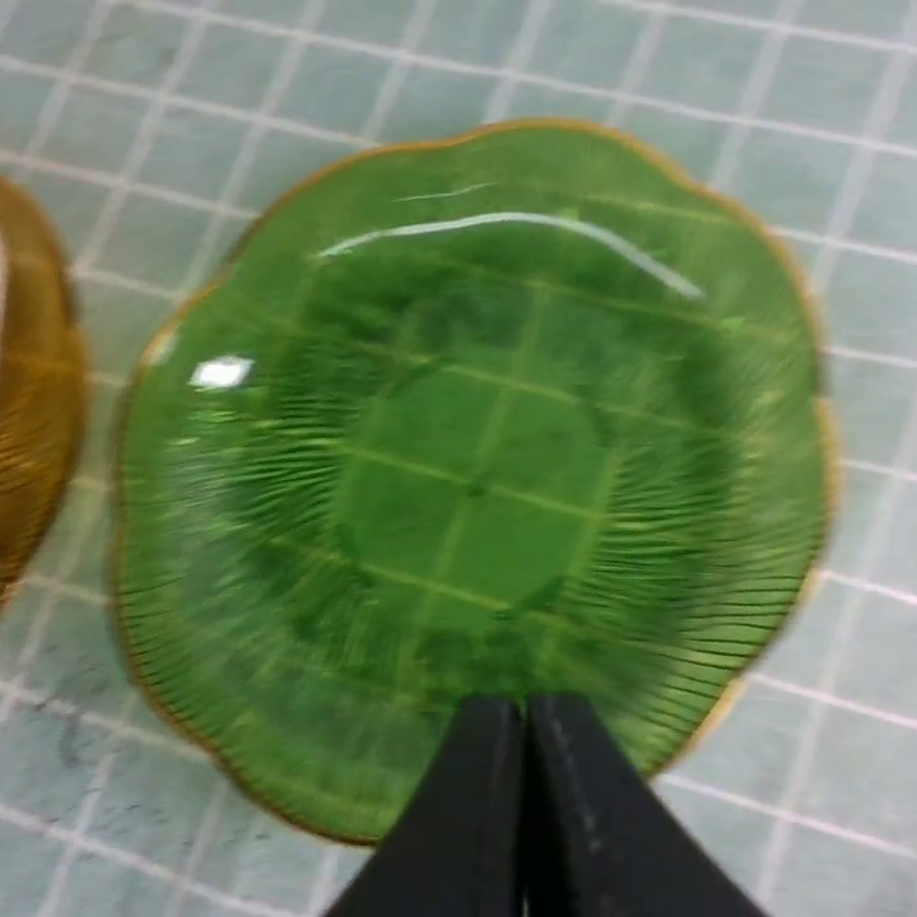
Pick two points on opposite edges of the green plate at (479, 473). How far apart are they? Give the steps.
Physical size ≈ 24.3 cm
Edges: (116, 559), (821, 385)
Size in the image = sqrt((821 - 116)^2 + (559 - 385)^2) = 726 px
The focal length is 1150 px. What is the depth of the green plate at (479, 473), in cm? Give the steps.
Depth = focal length * physical size / size in the image = 1150 * 24.3 / 726 = 38.5 cm
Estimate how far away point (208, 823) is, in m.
0.406
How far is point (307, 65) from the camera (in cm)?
47.5
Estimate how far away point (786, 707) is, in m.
0.383
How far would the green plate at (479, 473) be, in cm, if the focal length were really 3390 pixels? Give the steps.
Depth = focal length * physical size / size in the image = 3390 * 24.3 / 726 = 113.5 cm
